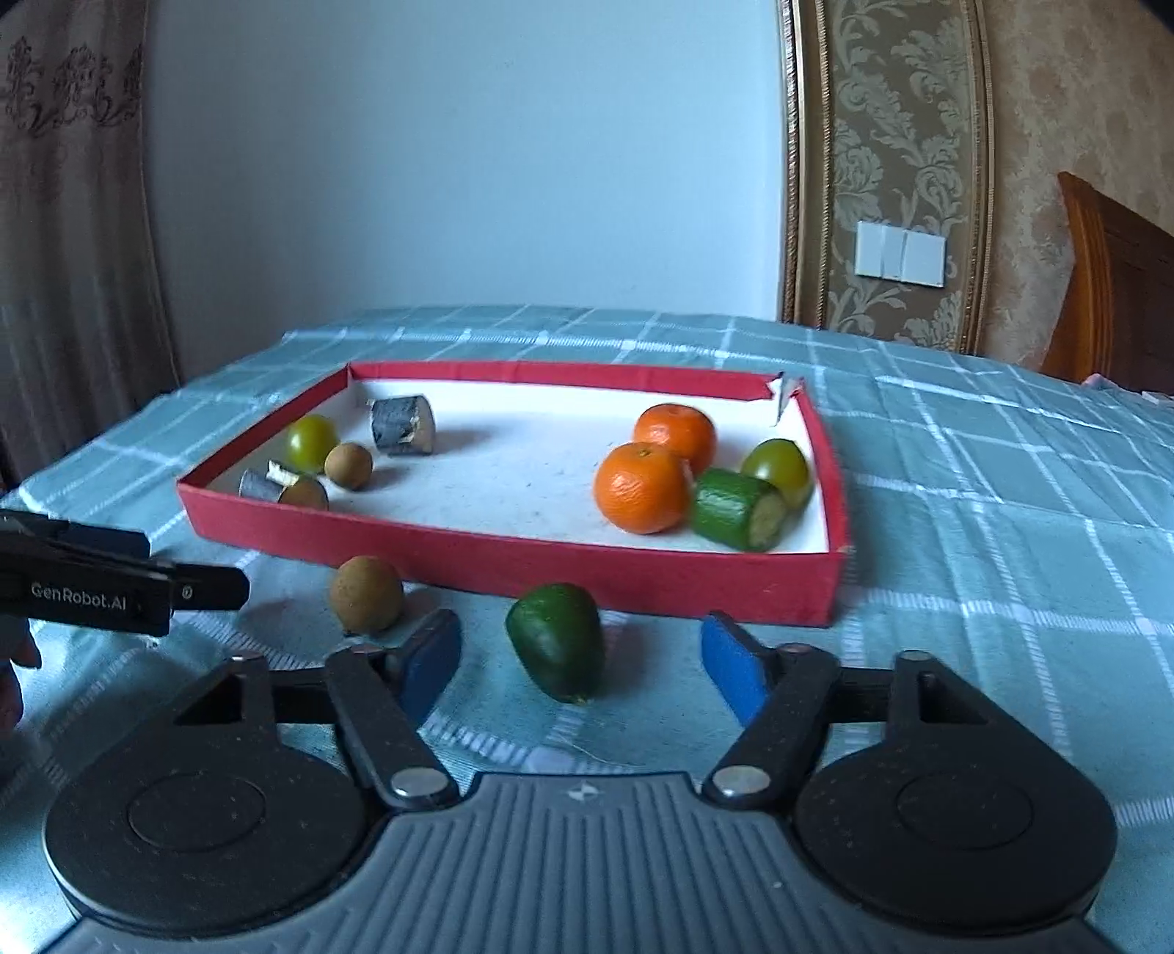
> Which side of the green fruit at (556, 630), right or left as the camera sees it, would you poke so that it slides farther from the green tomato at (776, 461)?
right
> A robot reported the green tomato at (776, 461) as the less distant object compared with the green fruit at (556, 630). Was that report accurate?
no
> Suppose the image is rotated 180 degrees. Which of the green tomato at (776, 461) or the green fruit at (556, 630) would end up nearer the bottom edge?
the green tomato
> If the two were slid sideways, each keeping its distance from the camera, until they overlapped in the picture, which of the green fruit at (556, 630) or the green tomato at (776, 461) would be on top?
the green fruit
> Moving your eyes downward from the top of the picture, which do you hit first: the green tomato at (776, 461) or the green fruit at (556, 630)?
the green tomato
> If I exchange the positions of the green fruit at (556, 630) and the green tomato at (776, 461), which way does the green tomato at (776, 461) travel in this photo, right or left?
left
